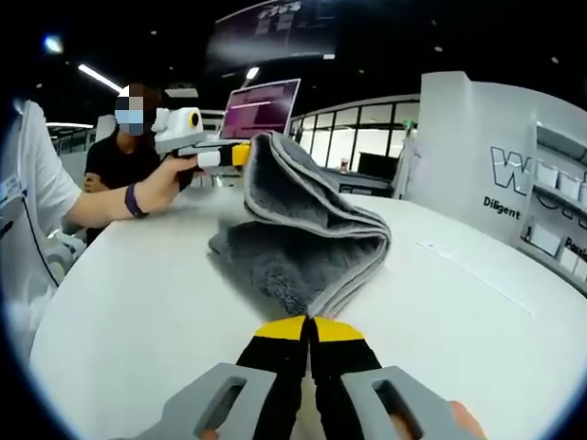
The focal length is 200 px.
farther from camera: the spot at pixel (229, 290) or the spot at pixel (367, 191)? The spot at pixel (367, 191).
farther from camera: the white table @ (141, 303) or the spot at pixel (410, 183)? The spot at pixel (410, 183).
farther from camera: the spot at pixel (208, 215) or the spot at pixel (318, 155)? The spot at pixel (318, 155).
